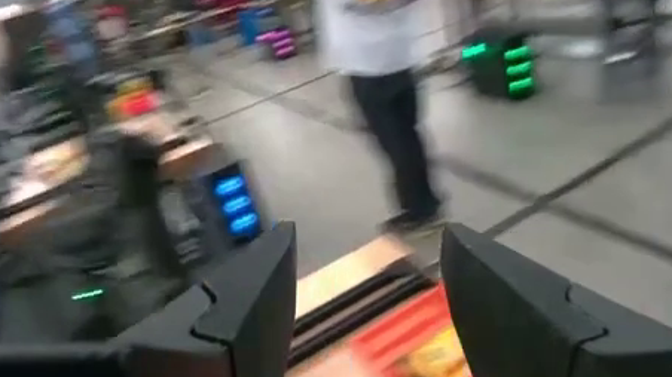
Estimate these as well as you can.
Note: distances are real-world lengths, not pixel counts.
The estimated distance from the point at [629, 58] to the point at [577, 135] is 114 cm.
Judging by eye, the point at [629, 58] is 354 cm from the camera.
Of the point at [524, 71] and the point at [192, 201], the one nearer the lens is the point at [192, 201].
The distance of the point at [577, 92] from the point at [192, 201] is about 274 cm.
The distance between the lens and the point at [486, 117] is 348 cm.
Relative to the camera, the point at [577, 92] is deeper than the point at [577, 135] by 50 cm.
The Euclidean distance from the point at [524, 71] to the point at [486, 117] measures 43 cm.
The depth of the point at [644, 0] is 325 cm.
